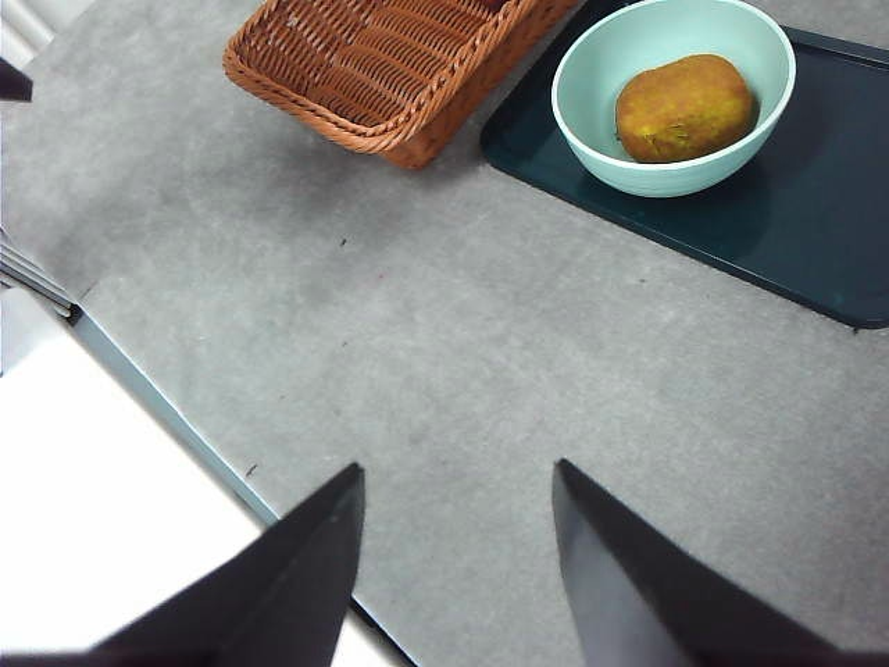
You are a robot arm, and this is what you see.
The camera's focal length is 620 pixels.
To push the plate at (820, 223) aside, should the gripper travel along the left or right part of the frame? Right
Measuring sideways from the teal bowl at (597, 118), which edge of the frame, left or right, could a ruler reach in the shortest distance? Right
Is there more horizontal room between the teal bowl at (597, 118) and the left edge of the photo than between it and the right edge? Yes
